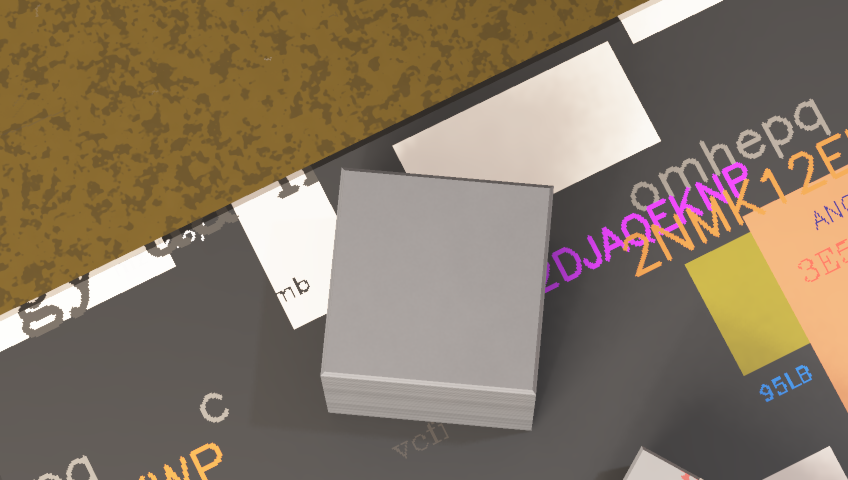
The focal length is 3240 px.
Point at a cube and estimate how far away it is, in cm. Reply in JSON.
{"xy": [436, 298], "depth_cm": 74.9}
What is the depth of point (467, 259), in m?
0.751
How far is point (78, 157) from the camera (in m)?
1.544
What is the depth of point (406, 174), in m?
0.756
